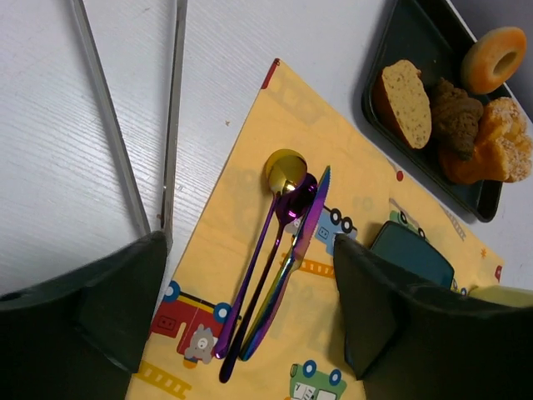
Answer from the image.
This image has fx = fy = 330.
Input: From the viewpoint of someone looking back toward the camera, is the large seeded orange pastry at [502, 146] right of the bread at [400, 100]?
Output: no
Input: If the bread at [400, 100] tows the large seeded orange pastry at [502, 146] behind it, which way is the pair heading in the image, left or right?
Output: left
